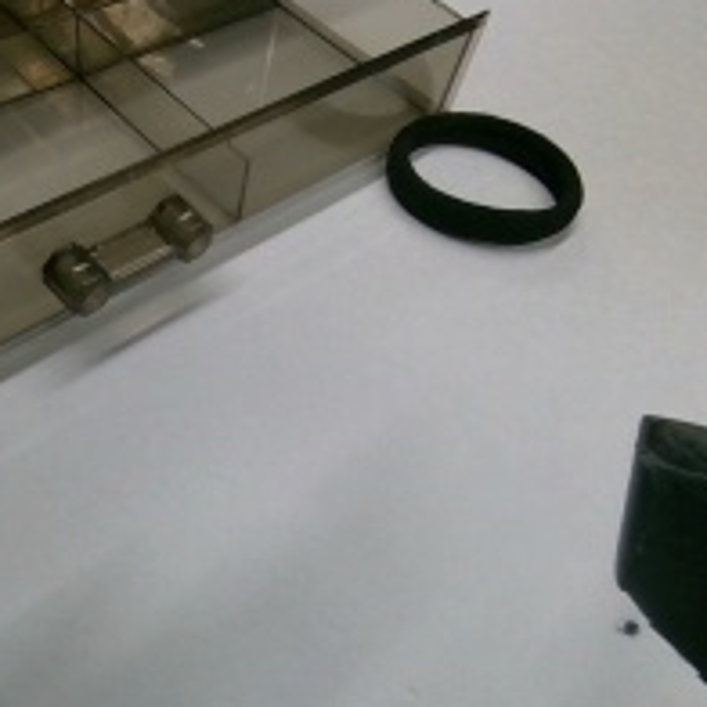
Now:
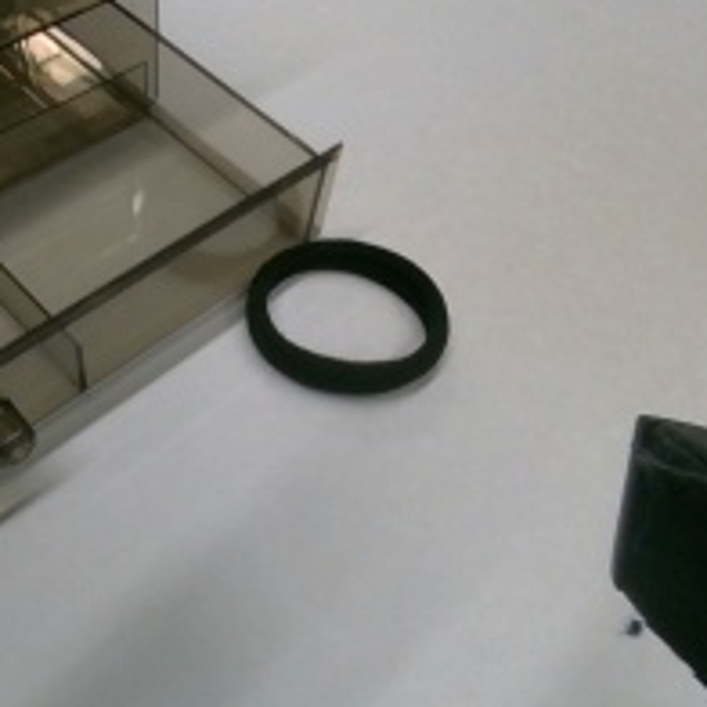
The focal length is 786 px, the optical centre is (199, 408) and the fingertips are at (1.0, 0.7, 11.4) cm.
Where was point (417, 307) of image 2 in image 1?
[548, 182]
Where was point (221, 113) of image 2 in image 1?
[366, 0]
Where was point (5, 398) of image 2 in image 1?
[182, 197]
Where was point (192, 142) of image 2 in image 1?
[322, 29]
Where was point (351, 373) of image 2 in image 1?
[492, 221]
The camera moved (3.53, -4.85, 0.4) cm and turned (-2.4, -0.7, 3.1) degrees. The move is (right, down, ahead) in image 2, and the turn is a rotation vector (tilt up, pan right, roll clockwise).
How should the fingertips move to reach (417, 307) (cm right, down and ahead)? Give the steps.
In image 1: (548, 182)
Lens distortion: small
Corrected for the turn = (548, 182) rotated by (2.4, 0.7, -3.1) degrees = (551, 125)
Shift in y = 125 - 307 = -182 px
Pixels from centre = 125 - 408 = -283 px
Depth = (focal length × move down - pixels from centre × move ahead) / shift = (786 × (-4.85) - (-283) × 0.4) / (-182) = (-3812.1 - (-113.2)) / (-182) = -3698.9 / (-182) = 20.3 cm
Right of the camera = (x - centre x) × depth / focal length = (417 - 199) × 20.3 / 786 = 5.6 cm
Down from the camera = (y - centre y) × depth / focal length = (307 - 408) × 20.3 / 786 = -2.6 cm
Offset = (right, down, depth) - fingertips = (5.6, -2.6, 20.3) - (1.0, 0.7, 11.4) = (4.6, -3.3, 8.9) cm
Between the fingers? no
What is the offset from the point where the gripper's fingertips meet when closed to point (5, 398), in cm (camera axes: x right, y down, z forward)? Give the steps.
In image 1: (182, 197)
Lens distortion: small
Corrected for the turn = (182, 197) rotated by (2.4, 0.7, -3.1) degrees = (179, 162)
Shift in y = 162 - 398 = -236 px
Pixels from centre = 162 - 408 = -246 px
Depth = (focal length × move down - pixels from centre × move ahead) / shift = (786 × (-4.85) - (-246) × 0.4) / (-236) = (-3812.1 - (-98.4)) / (-236) = -3713.7 / (-236) = 15.7 cm
Right of the camera = (x - centre x) × depth / focal length = (5 - 199) × 15.7 / 786 = -3.9 cm
Down from the camera = (y - centre y) × depth / focal length = (398 - 408) × 15.7 / 786 = -0.2 cm
Offset = (right, down, depth) - fingertips = (-3.9, -0.2, 15.7) - (1.0, 0.7, 11.4) = (-4.9, -0.9, 4.3) cm
Between the fingers? no
